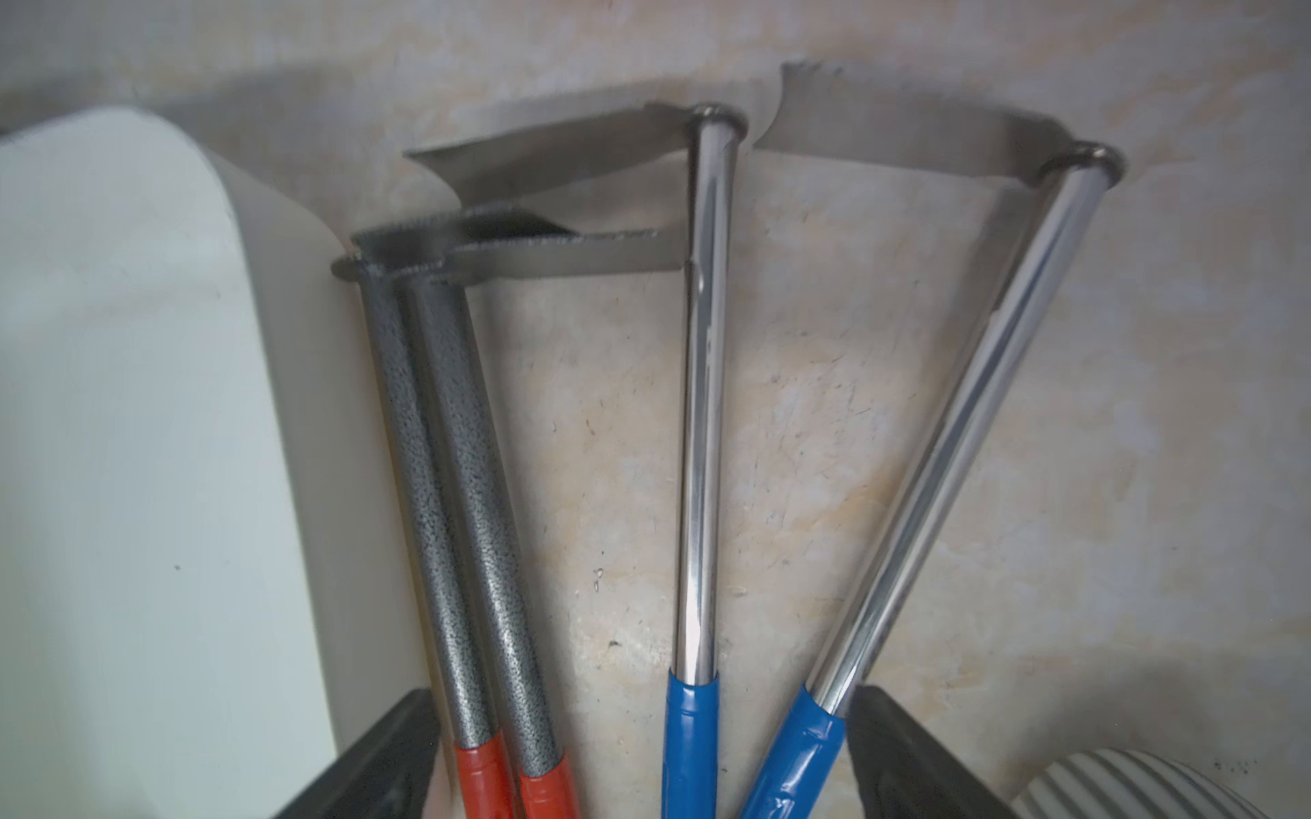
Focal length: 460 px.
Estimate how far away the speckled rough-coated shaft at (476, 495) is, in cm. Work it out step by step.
Physical size ≈ 22.7 cm
Endpoints: (430, 279), (537, 776)
Apparent size = √((537 - 430)² + (776 - 279)²) = 508 px
Distance = focal length × physical size / apparent size = 460 × 22.7 / 508 = 20.6 cm
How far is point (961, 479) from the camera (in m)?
0.192
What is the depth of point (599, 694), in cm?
24.7
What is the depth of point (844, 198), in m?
0.211
